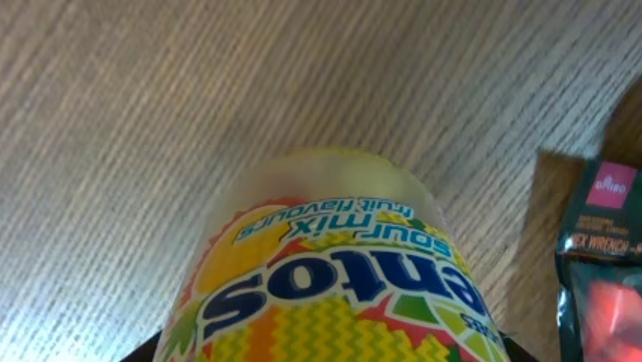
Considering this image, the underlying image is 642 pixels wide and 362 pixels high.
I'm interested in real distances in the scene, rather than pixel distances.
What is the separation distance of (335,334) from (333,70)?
10.0cm

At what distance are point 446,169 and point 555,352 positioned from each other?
0.074 meters

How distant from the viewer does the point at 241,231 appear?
0.085m

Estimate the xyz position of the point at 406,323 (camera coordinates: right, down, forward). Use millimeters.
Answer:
(11, 18, 62)

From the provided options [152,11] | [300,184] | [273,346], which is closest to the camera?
[273,346]

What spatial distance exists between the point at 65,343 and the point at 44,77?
0.272ft

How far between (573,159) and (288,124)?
0.296 ft

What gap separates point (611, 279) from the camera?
0.148 m

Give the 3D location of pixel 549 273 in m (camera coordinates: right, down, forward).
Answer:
(0.075, 0.030, 0.158)

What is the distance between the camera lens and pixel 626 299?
0.146 meters

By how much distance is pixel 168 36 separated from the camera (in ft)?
0.468

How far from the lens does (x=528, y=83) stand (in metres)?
0.147

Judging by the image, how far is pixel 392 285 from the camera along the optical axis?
0.222 feet

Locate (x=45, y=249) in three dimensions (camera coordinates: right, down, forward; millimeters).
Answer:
(-85, 21, 153)

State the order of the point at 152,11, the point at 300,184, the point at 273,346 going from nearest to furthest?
the point at 273,346 < the point at 300,184 < the point at 152,11

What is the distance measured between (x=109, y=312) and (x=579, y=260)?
14.9cm

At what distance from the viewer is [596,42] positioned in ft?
0.478

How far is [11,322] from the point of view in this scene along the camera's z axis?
0.156 m

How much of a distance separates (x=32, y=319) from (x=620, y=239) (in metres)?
0.186

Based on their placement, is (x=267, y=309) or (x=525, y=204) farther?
(x=525, y=204)

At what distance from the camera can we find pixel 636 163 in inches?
5.99

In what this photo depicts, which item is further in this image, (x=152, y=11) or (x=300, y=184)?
(x=152, y=11)

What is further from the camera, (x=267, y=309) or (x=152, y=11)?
(x=152, y=11)
